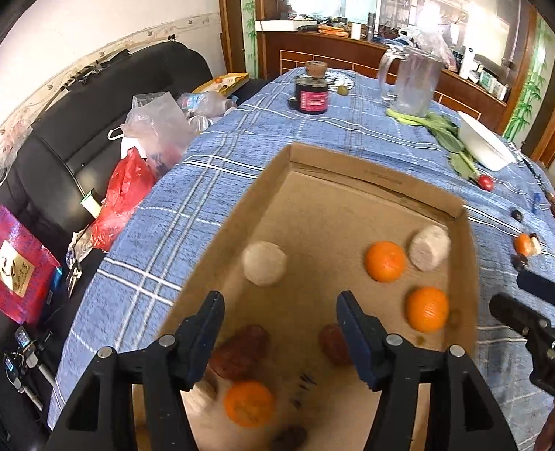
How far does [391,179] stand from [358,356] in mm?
184

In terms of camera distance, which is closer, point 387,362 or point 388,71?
point 387,362

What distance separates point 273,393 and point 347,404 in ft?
0.17

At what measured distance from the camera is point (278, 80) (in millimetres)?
436

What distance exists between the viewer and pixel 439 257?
0.504ft

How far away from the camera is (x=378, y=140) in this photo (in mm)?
299

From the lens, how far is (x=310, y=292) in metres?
0.17

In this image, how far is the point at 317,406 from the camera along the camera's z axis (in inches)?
4.53

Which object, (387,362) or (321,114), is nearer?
(387,362)

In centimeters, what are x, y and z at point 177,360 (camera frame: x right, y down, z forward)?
(-3.5, 4.6, 6.3)

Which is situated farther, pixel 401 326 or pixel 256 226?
pixel 256 226

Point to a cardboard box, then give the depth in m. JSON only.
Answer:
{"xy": [374, 179], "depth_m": 0.213}

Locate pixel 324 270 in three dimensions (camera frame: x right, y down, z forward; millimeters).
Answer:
(38, 36, 179)

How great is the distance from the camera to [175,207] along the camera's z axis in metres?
0.21

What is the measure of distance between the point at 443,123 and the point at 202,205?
45.6cm

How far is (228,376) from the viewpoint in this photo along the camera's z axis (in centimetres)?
11.5

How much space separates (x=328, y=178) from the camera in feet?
0.78

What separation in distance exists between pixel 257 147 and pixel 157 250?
16.8 cm
